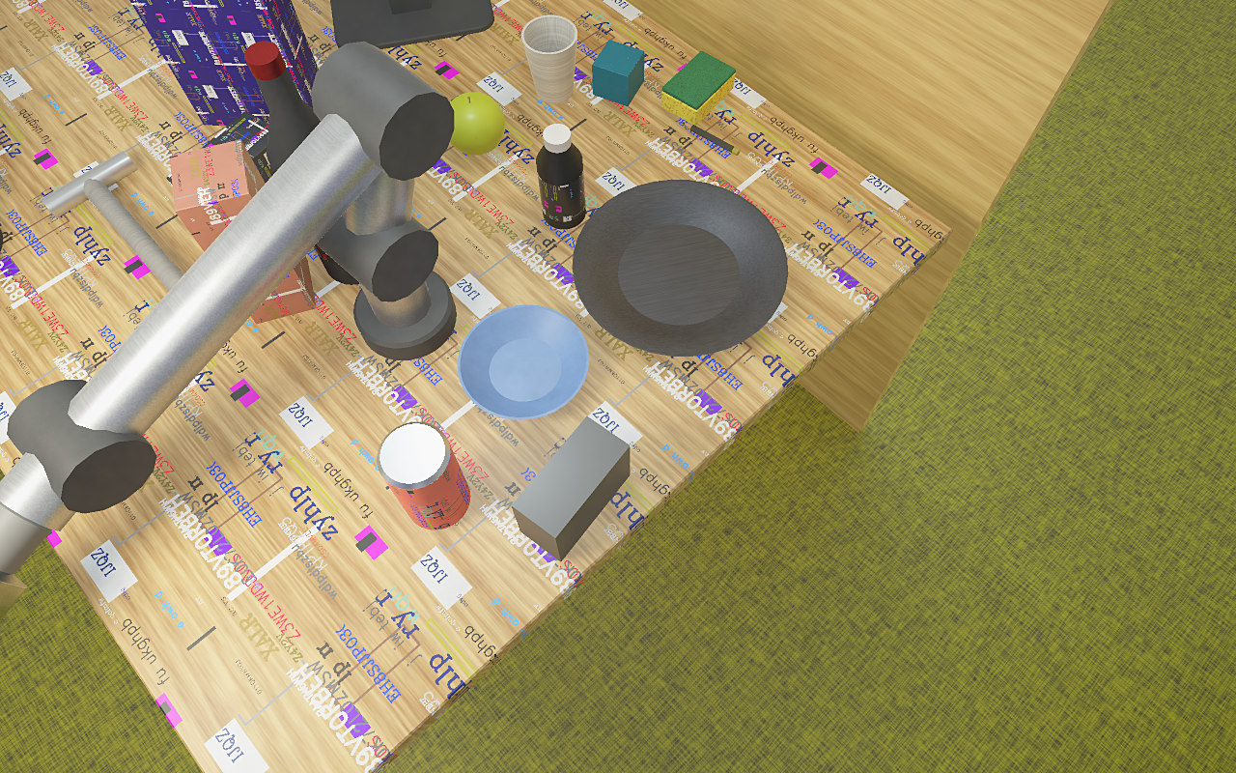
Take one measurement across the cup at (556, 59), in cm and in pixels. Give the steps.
True size ≈ 5.8 cm
Endpoints: (527, 59), (575, 59)
Size in the image = 575 - 527 = 48 px
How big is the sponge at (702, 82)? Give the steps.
True size ≈ 9.4 cm
Endpoints: (673, 112), (722, 62)
Size in the image = √((722 - 673)² + (112 - 62)²) = 70 px
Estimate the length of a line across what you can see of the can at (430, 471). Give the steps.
True size ≈ 6.3 cm
Endpoints: (395, 496), (454, 456)
Size in the image = √((454 - 395)² + (496 - 456)²) = 71 px
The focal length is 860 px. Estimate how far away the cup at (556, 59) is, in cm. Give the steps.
Distance from the camera = focal length · true size / size in the image = 860 · 5.8 / 48 = 103.9 cm
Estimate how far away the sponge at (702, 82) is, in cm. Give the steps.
Distance from the camera = focal length · true size / size in the image = 860 · 9.4 / 70 = 115.5 cm
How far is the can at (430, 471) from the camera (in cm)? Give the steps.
Distance from the camera = focal length · true size / size in the image = 860 · 6.3 / 71 = 76.3 cm
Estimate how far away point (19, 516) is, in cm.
73.0
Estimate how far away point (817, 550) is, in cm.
152.8
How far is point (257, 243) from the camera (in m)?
0.726
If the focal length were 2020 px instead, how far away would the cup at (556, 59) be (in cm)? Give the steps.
Distance from the camera = focal length · true size / size in the image = 2020 · 5.8 / 48 = 244.1 cm
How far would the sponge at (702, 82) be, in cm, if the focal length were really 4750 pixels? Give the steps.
Distance from the camera = focal length · true size / size in the image = 4750 · 9.4 / 70 = 637.9 cm
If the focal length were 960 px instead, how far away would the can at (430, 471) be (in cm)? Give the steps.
Distance from the camera = focal length · true size / size in the image = 960 · 6.3 / 71 = 85.2 cm
